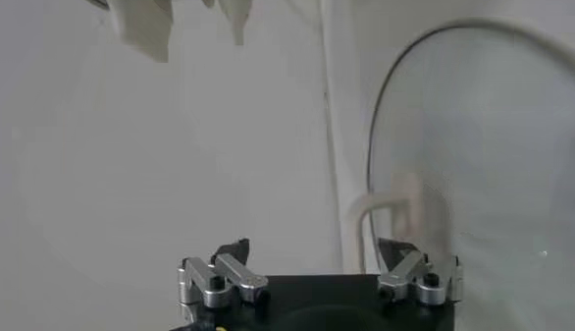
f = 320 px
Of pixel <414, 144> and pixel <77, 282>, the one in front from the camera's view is pixel <414, 144>.
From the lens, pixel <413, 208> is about 27 cm away.
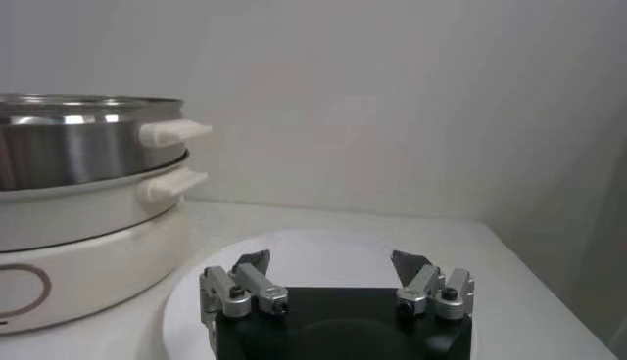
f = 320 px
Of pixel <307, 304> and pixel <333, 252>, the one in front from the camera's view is pixel <307, 304>.
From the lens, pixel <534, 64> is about 53 cm away.
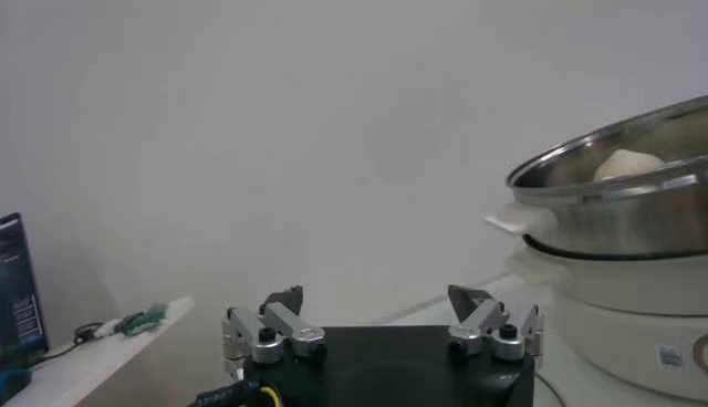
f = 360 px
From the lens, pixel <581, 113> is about 65 cm away.
